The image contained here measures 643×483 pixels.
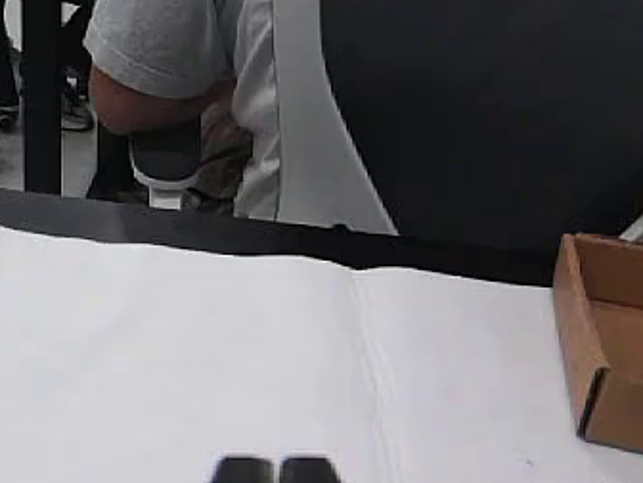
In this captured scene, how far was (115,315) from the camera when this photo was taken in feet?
1.615

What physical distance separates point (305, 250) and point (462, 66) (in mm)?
162

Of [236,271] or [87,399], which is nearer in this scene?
[87,399]

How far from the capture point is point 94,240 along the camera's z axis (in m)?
0.568

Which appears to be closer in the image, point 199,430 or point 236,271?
point 199,430

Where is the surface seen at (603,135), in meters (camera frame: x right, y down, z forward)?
(0.192, -0.072, 0.664)

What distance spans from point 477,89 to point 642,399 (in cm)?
27.0

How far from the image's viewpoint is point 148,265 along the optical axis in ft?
1.786

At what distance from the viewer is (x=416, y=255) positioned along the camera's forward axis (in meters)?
0.614

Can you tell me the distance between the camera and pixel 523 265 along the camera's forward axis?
62.3cm

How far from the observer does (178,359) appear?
0.467 meters

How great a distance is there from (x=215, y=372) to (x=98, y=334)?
65mm

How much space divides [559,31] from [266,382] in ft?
1.019

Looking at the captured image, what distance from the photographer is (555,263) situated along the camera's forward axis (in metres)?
0.633

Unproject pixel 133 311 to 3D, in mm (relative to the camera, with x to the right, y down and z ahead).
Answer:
(-101, 37, 499)

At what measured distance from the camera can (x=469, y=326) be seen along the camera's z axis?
1.773 feet

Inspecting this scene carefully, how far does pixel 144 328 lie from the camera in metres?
0.486

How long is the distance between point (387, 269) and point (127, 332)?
181mm

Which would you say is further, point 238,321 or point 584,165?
point 584,165

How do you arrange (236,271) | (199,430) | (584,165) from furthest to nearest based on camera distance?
1. (584,165)
2. (236,271)
3. (199,430)

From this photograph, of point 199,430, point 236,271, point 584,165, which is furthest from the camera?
point 584,165

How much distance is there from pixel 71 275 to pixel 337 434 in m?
0.185

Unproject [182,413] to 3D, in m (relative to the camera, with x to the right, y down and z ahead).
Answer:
(-0.064, 0.079, 0.429)
